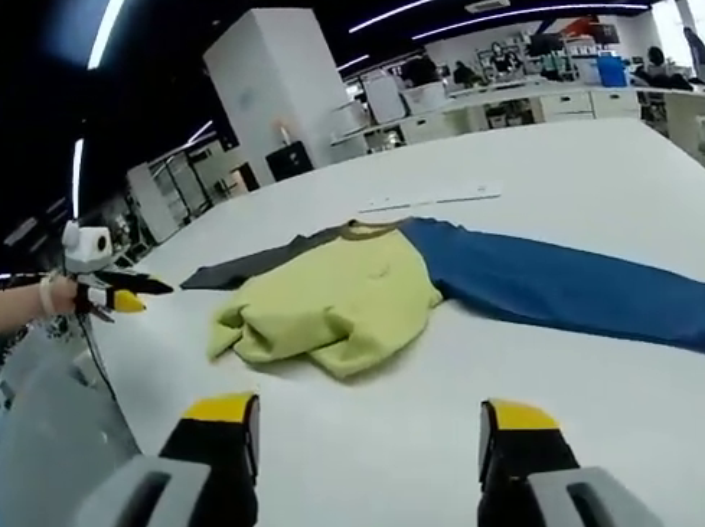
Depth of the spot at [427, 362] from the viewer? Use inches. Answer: About 9.5 in.
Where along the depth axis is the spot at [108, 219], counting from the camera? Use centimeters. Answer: 449.2 cm or so.
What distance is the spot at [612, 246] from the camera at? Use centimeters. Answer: 24.6 cm.
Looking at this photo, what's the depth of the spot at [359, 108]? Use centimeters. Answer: I'd estimate 251.1 cm.
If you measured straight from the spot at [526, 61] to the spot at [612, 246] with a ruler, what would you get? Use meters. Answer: My estimate is 5.966 m.
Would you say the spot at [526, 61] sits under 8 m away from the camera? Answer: Yes.
